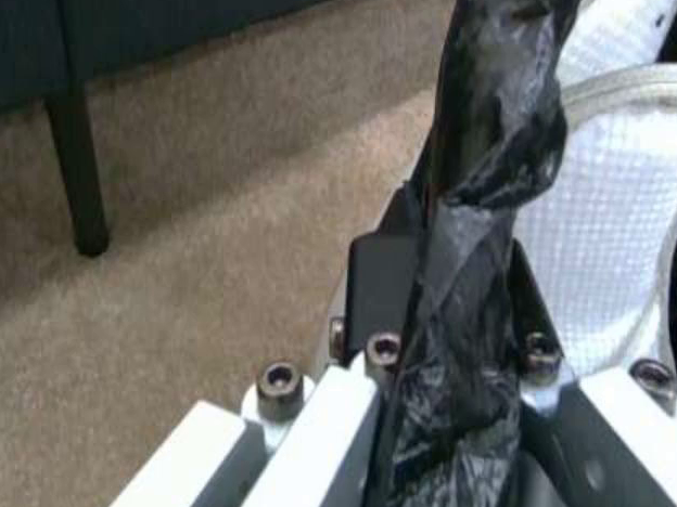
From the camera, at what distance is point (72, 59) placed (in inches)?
11.52

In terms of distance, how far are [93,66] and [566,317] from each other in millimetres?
266

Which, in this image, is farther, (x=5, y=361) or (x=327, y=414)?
(x=5, y=361)

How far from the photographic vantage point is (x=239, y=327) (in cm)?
49.0

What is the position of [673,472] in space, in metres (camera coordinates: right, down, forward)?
(0.043, 0.021, 0.067)

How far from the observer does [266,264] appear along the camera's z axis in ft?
1.707

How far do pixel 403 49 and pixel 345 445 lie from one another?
25.93 inches

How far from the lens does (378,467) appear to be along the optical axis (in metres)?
0.084

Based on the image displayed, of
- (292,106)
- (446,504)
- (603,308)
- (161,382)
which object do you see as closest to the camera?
(446,504)

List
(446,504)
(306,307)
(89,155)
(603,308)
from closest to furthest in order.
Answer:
(446,504), (603,308), (89,155), (306,307)

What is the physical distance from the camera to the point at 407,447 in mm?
83

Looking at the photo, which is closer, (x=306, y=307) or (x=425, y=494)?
(x=425, y=494)

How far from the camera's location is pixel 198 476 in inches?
2.95

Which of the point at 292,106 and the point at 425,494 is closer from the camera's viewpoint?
the point at 425,494

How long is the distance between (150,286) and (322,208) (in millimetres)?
179

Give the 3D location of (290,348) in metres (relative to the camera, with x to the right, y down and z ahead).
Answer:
(-0.044, 0.064, 0.495)

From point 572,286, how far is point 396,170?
44.5 cm

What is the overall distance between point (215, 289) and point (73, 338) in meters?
0.116

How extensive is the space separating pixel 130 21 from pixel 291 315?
26.1 centimetres

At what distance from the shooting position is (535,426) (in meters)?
0.090

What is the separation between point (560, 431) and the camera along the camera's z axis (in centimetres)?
8.7

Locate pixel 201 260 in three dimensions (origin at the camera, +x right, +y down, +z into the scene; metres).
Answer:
(-0.126, 0.004, 0.503)

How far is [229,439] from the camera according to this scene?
81 mm
